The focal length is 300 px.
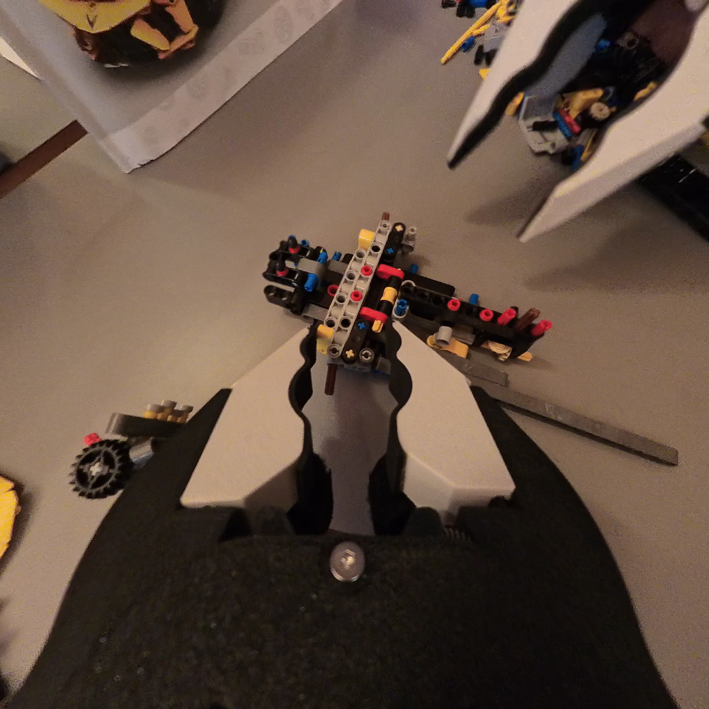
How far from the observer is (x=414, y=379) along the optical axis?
0.320ft

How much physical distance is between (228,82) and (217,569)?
1.034 feet

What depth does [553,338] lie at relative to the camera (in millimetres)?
175

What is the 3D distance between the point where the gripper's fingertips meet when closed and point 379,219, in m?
0.09

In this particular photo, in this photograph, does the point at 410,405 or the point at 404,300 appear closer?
the point at 410,405

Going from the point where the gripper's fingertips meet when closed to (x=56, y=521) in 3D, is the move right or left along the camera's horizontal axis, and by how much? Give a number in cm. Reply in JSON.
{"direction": "left", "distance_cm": 15.6}

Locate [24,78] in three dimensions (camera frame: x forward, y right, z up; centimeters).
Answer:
(25.1, -27.9, 23.4)

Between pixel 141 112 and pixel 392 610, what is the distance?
29.4 cm

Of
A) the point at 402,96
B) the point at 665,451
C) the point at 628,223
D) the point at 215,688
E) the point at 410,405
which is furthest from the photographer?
the point at 402,96

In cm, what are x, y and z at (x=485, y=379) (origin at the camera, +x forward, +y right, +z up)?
(15.8, 7.0, -1.3)

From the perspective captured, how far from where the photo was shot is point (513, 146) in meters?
0.22

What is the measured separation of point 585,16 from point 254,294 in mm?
197

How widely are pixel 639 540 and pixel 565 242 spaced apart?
0.17 m

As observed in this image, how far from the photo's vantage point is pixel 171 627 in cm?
4.3

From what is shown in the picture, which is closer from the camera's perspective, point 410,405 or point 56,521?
point 410,405

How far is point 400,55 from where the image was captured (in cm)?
24.6

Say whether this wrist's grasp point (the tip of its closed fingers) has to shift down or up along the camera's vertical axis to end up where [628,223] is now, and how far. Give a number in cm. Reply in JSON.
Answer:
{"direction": "up", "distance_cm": 7.1}

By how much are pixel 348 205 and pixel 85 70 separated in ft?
0.54

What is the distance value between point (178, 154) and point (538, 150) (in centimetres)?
26.1

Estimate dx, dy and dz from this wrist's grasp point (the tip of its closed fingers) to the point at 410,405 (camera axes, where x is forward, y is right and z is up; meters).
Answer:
(-0.066, 0.016, -0.029)

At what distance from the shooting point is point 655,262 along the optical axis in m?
0.19

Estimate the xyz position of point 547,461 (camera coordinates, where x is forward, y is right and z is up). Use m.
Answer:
(0.071, 0.046, -0.026)

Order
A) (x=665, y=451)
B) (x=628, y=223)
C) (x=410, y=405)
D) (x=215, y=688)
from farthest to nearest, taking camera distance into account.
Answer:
1. (x=628, y=223)
2. (x=665, y=451)
3. (x=410, y=405)
4. (x=215, y=688)

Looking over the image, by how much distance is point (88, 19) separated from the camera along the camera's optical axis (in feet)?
0.53

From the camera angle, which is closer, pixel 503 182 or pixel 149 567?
pixel 149 567

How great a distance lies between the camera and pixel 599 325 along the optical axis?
0.577 ft

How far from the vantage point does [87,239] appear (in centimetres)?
20.4
